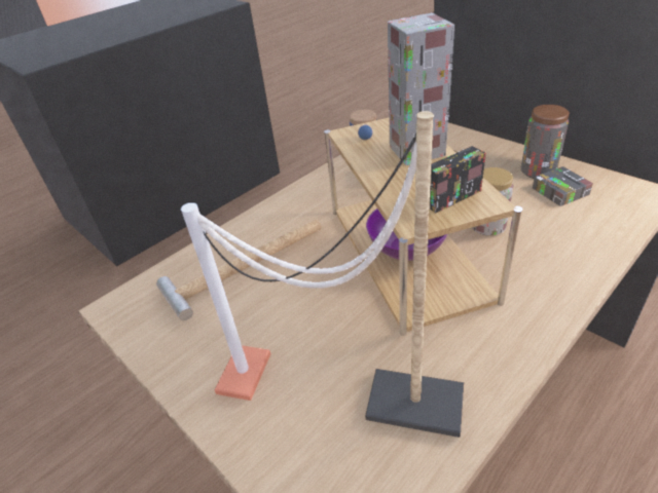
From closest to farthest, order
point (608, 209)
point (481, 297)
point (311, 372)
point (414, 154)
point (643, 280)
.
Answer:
point (414, 154), point (311, 372), point (481, 297), point (608, 209), point (643, 280)

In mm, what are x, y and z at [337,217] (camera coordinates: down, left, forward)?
(-64, -19, 1075)

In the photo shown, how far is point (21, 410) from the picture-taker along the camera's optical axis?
1497 millimetres

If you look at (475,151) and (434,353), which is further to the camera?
(434,353)

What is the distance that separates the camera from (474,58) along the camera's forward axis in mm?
1331

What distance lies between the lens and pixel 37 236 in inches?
86.83

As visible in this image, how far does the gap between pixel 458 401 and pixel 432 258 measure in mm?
308

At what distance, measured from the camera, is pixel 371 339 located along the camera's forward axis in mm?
807

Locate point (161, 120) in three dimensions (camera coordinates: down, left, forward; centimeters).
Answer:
(-47.8, 63.4, 187.2)

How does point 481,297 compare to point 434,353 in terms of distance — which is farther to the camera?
point 481,297

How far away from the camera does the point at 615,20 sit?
1055 mm

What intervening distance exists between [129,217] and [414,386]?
158.2 cm

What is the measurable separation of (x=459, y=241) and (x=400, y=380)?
14.11 inches

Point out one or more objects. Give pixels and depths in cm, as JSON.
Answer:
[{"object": "jar", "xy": [544, 140], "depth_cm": 104.9}, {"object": "box", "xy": [455, 178], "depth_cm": 70.8}]

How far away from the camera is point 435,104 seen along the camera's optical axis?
2.564ft

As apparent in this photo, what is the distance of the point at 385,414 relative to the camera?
0.684m

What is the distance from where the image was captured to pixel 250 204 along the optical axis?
2245 millimetres

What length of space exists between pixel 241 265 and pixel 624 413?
109.9cm
